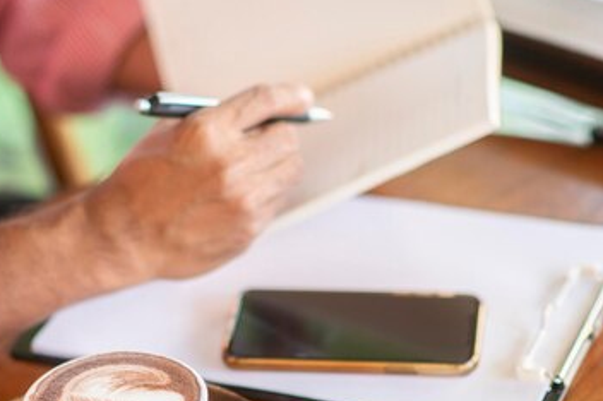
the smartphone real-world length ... 147 mm.
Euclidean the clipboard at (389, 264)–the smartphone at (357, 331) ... 95 mm.
